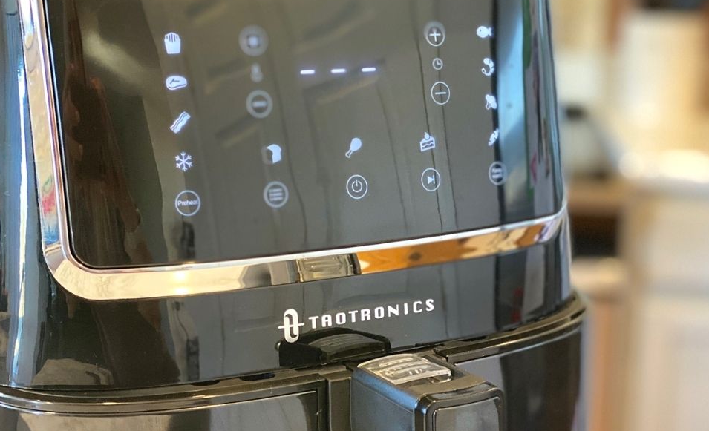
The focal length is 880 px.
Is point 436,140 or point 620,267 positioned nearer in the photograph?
point 436,140

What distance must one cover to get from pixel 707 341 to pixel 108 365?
3.76 ft

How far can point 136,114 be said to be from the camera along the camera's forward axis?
11.5 inches

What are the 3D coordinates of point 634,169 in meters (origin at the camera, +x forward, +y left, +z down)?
(1.20, -0.38, -0.06)

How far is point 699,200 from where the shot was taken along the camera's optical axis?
121 cm

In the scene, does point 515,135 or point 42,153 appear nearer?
point 42,153

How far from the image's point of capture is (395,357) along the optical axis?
317 millimetres

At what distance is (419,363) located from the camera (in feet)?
1.01

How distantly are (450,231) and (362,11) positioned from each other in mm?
89

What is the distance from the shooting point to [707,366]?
1.28 metres

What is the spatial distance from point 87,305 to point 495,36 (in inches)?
7.4

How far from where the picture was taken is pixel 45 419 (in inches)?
11.4

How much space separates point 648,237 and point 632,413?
0.28 meters

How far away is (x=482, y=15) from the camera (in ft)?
1.14

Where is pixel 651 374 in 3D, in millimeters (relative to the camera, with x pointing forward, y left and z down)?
(1301, -439, 235)

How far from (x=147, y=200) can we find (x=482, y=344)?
14 centimetres

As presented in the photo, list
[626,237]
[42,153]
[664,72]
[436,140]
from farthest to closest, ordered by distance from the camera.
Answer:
1. [664,72]
2. [626,237]
3. [436,140]
4. [42,153]

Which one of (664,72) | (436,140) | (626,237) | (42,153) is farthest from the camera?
(664,72)

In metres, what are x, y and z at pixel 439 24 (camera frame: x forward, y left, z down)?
(0.34, -0.03, -0.07)

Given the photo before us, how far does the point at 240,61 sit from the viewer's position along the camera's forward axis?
12.0 inches

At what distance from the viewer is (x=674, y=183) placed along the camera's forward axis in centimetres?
119

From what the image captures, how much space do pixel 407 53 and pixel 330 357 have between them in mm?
117

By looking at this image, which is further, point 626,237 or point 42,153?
point 626,237
